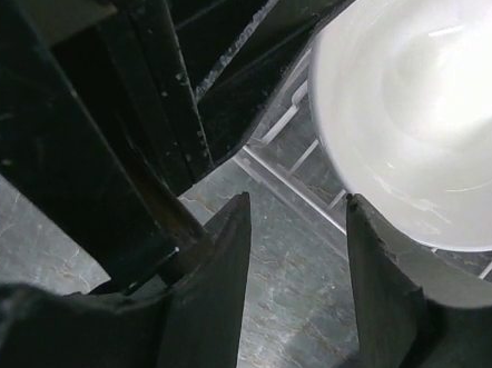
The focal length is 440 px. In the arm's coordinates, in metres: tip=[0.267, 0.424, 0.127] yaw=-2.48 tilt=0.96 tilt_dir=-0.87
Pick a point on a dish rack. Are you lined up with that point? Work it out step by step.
Dish rack: at (283, 157)
Going straight down, the gripper lands at: (308, 200)
Gap right in the picture ≈ -0.015 m
Gap up in the picture ≈ 0.026 m
Picture right, in the arm's axes = (cos(yaw), sin(yaw)) = (cos(-2.48), sin(-2.48)) = (-0.789, -0.614)
Picture up, in the arm's axes = (-sin(yaw), cos(yaw)) = (0.614, -0.789)
Move = gap right × picture right + gap up × picture up = -0.015 × (-0.789, -0.614) + 0.026 × (0.614, -0.789) = (0.028, -0.011) m
Target = tip + move = (0.267, 0.424) + (0.028, -0.011) = (0.295, 0.413) m
Length of the move = √(0.028² + (-0.011)²) = 0.030 m
Lined up (within 0.02 m)? 0.030 ≥ 0.02, so no
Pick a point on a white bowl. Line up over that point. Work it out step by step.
White bowl: at (475, 86)
Going straight down, the gripper lands at: (308, 200)
Gap right in the picture ≈ 0.075 m
Gap up in the picture ≈ 0.051 m
Picture right, in the arm's axes = (cos(yaw), sin(yaw)) = (cos(-2.48), sin(-2.48)) = (-0.789, -0.614)
Picture up, in the arm's axes = (-sin(yaw), cos(yaw)) = (0.614, -0.789)
Move = gap right × picture right + gap up × picture up = 0.075 × (-0.789, -0.614) + 0.051 × (0.614, -0.789) = (-0.028, -0.086) m
Target = tip + move = (0.267, 0.424) + (-0.028, -0.086) = (0.239, 0.338) m
Length of the move = √((-0.028)² + (-0.086)²) = 0.090 m
Lined up already (within 0.02 m)? 0.090 ≥ 0.02, so no
